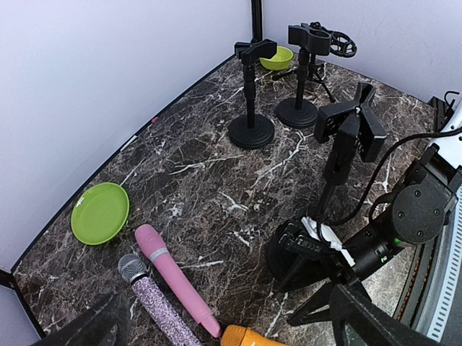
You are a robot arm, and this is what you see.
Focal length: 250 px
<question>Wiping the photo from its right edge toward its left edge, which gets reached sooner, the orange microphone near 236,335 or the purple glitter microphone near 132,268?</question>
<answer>the orange microphone</answer>
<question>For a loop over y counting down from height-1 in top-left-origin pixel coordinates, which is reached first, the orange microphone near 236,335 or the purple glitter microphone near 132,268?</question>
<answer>the orange microphone</answer>
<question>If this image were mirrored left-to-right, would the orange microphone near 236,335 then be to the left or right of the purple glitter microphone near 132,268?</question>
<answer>left</answer>
